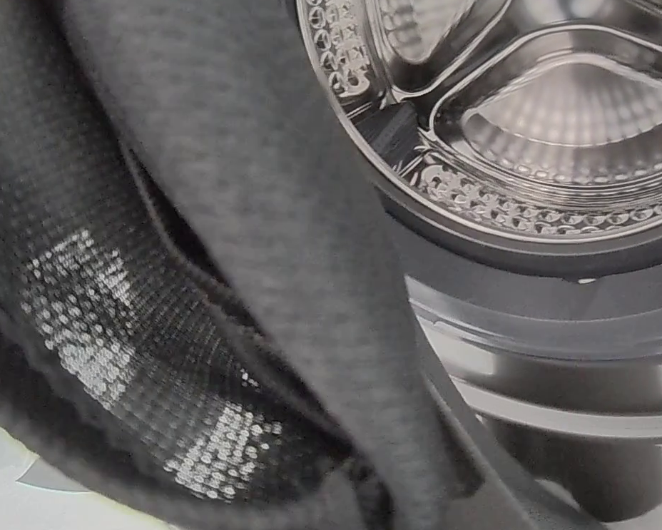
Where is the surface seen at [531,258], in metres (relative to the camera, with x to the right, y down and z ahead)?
(0.128, 0.001, 0.222)

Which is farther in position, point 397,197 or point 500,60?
point 500,60

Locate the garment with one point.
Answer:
[107, 185]

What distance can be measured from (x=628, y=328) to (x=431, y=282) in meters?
0.11

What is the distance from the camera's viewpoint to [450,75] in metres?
0.40

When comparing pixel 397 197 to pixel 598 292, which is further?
pixel 397 197

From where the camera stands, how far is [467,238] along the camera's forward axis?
0.25 m

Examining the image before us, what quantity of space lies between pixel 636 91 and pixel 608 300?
28.7cm

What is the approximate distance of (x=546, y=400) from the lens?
0.21 metres

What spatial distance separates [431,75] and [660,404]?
0.42 metres

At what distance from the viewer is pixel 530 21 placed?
29.6 centimetres

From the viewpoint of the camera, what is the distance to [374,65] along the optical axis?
1.468ft

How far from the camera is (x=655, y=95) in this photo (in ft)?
0.89

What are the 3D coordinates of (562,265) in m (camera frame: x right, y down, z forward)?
(0.141, 0.007, 0.206)

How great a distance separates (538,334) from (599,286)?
0.04 meters

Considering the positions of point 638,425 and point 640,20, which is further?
point 640,20

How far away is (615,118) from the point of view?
12.22 inches

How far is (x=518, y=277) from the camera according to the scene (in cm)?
22.1
